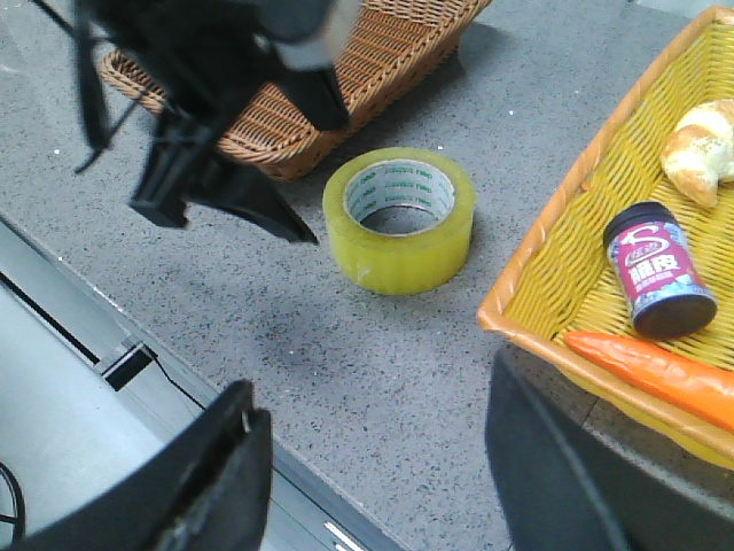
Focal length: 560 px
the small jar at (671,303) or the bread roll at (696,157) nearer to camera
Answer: The small jar.
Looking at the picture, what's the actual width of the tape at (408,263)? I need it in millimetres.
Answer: 102 mm.
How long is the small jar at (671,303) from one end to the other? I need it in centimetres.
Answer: 8.8 cm.
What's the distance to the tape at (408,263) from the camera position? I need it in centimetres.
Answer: 38.5 cm.
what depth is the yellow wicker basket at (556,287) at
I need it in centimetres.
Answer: 36.4 cm.
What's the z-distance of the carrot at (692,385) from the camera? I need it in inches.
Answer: 12.2 in.
